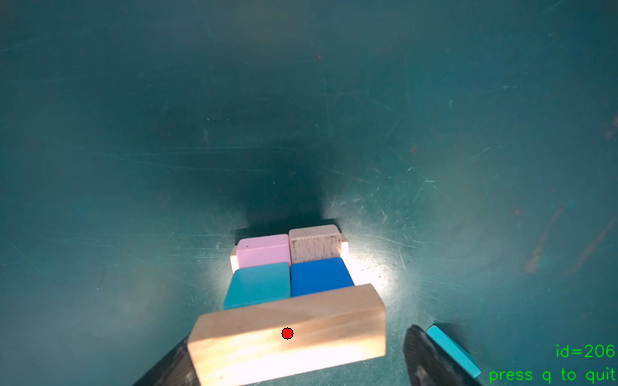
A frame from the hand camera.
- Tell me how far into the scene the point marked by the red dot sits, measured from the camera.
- 0.083 meters
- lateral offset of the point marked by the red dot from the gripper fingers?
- 0.006 meters to the left
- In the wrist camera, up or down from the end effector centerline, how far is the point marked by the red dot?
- 0.011 meters up
